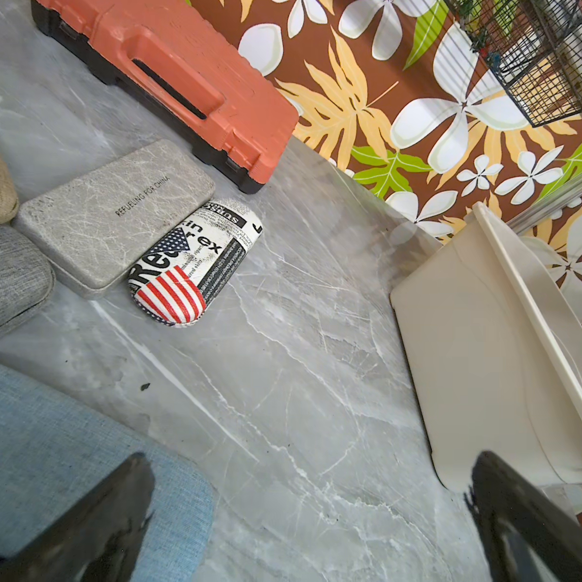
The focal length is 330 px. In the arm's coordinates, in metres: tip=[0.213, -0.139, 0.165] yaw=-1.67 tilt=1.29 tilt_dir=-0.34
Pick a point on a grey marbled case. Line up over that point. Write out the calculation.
Grey marbled case: at (101, 219)
Spot straight below the gripper: (157, 526)
Gap right in the image ≈ -0.092 m
Gap up in the image ≈ 0.165 m
Image right, in the arm's axes = (cos(yaw), sin(yaw)) = (cos(-1.67), sin(-1.67)) = (-0.099, -0.995)
Image up, in the arm's axes = (-sin(yaw), cos(yaw)) = (0.995, -0.099)
Move = gap right · image right + gap up · image up = -0.092 · (-0.099, -0.995) + 0.165 · (0.995, -0.099) = (0.173, 0.075) m
Target = tip + move = (0.213, -0.139) + (0.173, 0.075) = (0.386, -0.064) m
Length of the move = √(0.173² + 0.075²) = 0.189 m
Lined up before moving (within 0.02 m)? 0.189 ≥ 0.02, so no
